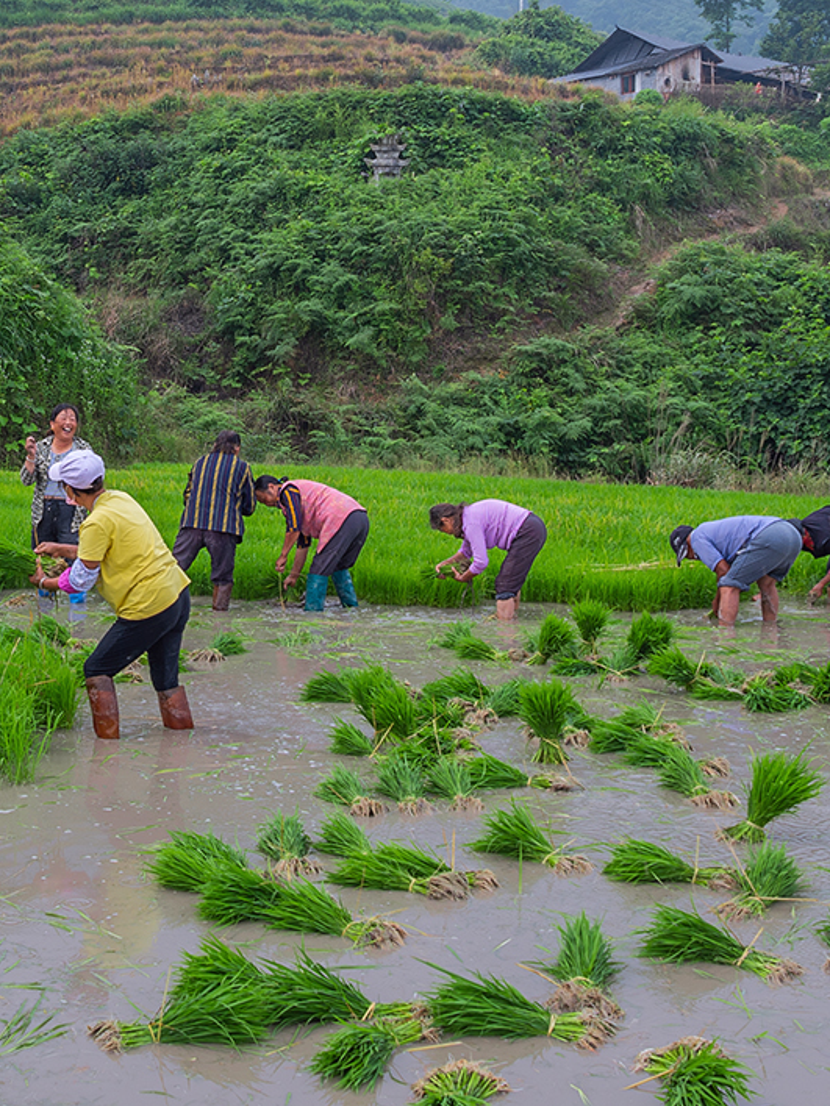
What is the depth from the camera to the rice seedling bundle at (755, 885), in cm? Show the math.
Edge pixels: (717, 907), (796, 863)
Actual size across the view ≈ 31.8 cm
Size in pixels = √((796 − 717)² + (907 − 863)²) = 90 px
Focal length ≈ 1260 px
Distance = focal length × actual size / size in pixels = 1260 × 31.8 / 90 = 445.2 cm
